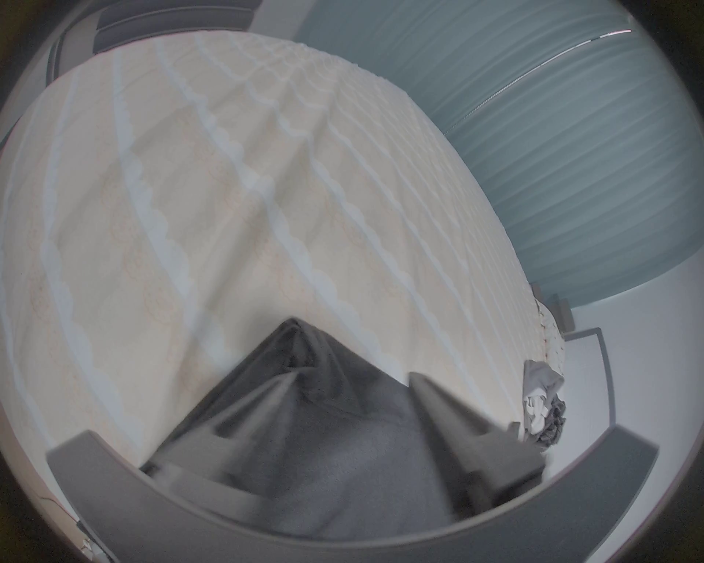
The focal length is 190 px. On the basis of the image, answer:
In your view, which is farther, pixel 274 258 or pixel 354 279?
pixel 354 279

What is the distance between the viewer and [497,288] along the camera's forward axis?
404mm

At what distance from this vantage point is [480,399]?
222 mm

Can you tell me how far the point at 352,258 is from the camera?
0.530ft

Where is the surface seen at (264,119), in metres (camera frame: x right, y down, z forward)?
(-0.088, -0.166, 0.148)

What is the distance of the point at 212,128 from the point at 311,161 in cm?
9.8

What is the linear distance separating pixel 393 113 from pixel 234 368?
2.021 ft

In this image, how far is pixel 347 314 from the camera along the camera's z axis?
0.14 m

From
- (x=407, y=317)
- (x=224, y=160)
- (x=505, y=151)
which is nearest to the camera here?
(x=224, y=160)

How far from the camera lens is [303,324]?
117 millimetres

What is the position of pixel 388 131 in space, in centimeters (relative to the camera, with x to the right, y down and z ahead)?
(7.5, -29.7, 31.4)

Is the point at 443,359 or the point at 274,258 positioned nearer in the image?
the point at 274,258

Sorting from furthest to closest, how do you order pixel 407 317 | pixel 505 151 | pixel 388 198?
pixel 505 151, pixel 388 198, pixel 407 317

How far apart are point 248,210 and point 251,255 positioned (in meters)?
0.03

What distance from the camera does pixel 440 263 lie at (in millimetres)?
249

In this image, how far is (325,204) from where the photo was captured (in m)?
0.16

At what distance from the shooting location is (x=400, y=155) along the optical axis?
29.9 cm

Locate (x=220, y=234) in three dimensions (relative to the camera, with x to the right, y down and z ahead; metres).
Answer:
(-0.081, -0.030, 0.104)

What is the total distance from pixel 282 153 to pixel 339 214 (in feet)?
0.26

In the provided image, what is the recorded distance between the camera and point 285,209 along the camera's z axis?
136 mm

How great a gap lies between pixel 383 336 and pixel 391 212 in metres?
0.14

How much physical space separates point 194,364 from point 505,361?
49.8cm

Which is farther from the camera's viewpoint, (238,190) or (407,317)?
(407,317)
